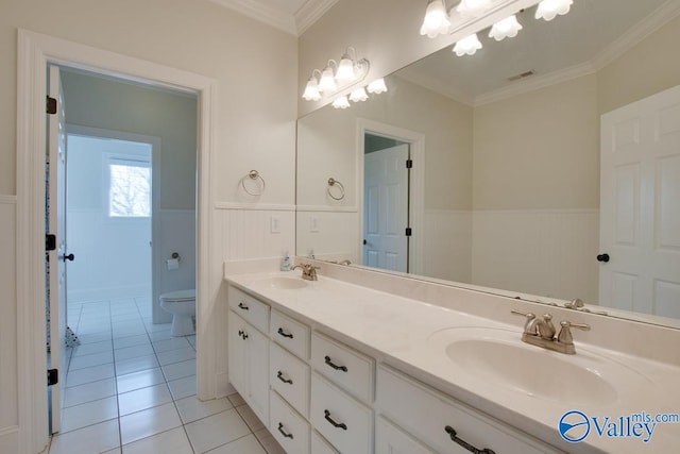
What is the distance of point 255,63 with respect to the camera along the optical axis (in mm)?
2119

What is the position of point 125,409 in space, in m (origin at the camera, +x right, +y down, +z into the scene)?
(-1.27, 1.08, 1.83)

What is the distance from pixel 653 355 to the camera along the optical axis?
84 cm

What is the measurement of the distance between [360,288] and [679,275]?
1.22 meters

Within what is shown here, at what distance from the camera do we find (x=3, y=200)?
1.41 metres

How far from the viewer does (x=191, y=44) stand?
1885mm

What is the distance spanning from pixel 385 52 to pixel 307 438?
185 cm

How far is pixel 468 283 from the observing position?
1317 mm

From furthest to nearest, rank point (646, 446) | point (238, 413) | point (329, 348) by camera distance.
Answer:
point (238, 413), point (329, 348), point (646, 446)

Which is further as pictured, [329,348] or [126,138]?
[126,138]

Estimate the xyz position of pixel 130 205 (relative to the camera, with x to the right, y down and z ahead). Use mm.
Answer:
(-3021, -306, 4453)

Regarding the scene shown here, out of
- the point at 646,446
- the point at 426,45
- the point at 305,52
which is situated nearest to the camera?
the point at 646,446

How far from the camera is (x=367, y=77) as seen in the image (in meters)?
1.78

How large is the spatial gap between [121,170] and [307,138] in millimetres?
3567

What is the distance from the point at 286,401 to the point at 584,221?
52.9 inches

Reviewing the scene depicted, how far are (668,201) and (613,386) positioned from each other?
1.77 ft

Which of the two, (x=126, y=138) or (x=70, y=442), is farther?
(x=126, y=138)

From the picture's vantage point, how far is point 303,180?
229 cm

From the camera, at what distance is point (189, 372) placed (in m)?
2.29

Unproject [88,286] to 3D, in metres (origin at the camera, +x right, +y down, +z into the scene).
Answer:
(-3.33, 0.79, 4.10)

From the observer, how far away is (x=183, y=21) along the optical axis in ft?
6.09

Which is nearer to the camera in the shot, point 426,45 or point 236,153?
point 426,45

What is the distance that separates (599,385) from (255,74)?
2.32 metres
